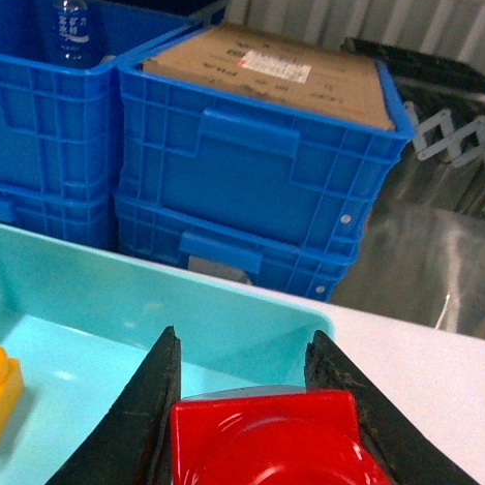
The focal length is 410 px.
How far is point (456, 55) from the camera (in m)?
1.63
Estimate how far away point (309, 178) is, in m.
0.45
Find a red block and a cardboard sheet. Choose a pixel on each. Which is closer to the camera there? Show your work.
Red block: at (270, 445), depth ~ 6.2 cm
Cardboard sheet: at (270, 73), depth ~ 55.0 cm
Depths: 6.2 < 55.0
Closer to the camera: red block
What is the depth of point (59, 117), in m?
0.43
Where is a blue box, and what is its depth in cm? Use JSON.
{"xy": [73, 268], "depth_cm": 36.8}
